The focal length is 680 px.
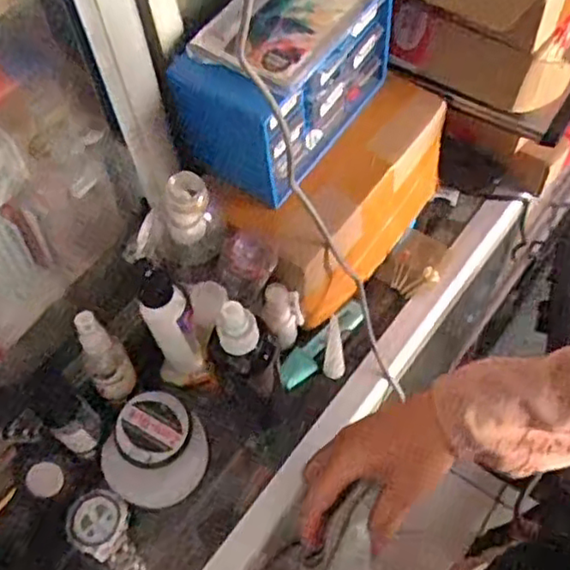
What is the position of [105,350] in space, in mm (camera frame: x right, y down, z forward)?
(-141, 51, 532)

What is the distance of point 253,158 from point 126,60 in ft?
0.385

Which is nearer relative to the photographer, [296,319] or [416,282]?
[296,319]

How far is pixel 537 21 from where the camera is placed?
49.4 centimetres

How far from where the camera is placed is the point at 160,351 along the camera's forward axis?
1.938ft

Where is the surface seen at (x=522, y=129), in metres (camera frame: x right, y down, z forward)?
(0.203, -0.133, 0.572)

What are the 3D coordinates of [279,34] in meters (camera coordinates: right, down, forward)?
(-0.004, -0.170, 0.454)

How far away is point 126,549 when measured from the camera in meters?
0.532

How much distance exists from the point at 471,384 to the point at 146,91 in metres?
0.289

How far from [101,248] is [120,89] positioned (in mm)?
147

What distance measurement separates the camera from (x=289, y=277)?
528mm

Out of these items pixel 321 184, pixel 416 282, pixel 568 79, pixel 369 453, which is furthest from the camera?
pixel 321 184

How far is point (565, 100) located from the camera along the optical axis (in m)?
0.542

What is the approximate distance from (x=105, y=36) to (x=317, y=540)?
356 millimetres

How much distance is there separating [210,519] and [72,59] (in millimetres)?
489

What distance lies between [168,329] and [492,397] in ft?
0.842

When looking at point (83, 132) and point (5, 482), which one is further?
point (5, 482)

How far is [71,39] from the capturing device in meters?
0.379

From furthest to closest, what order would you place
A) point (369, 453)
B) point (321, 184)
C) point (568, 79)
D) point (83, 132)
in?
point (321, 184) > point (568, 79) > point (369, 453) > point (83, 132)

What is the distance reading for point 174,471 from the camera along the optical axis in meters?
0.549

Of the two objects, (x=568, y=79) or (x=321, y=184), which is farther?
(x=321, y=184)

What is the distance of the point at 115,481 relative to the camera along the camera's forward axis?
54.3 centimetres

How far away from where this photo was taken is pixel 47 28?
0.370m
